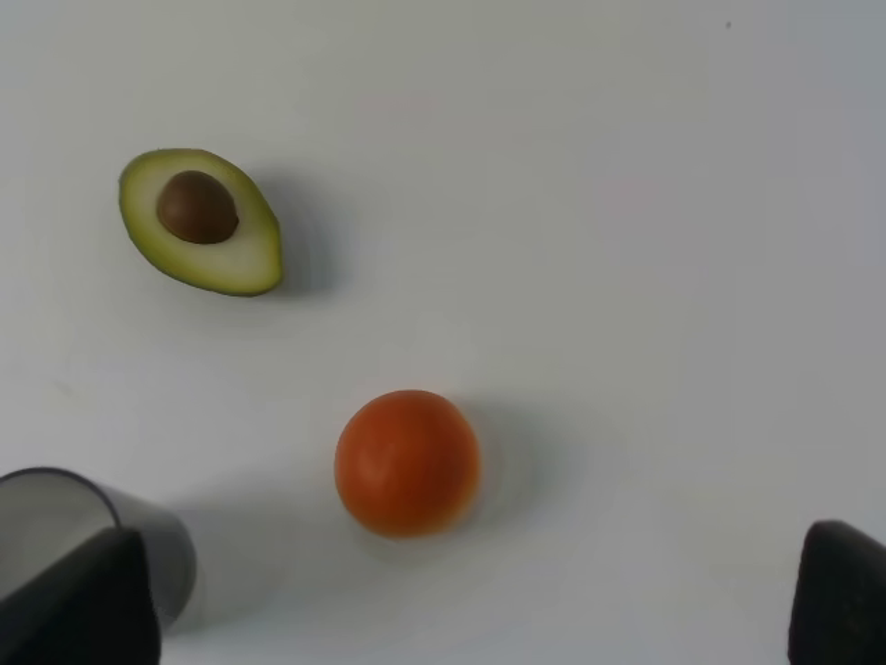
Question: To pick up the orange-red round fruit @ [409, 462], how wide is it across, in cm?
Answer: 6.5 cm

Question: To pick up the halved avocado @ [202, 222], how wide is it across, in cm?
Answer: 7.3 cm

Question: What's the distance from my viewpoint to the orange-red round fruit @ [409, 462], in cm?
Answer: 36.0 cm

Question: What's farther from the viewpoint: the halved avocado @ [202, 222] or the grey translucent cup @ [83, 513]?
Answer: the halved avocado

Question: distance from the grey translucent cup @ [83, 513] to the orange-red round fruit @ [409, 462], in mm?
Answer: 131 mm

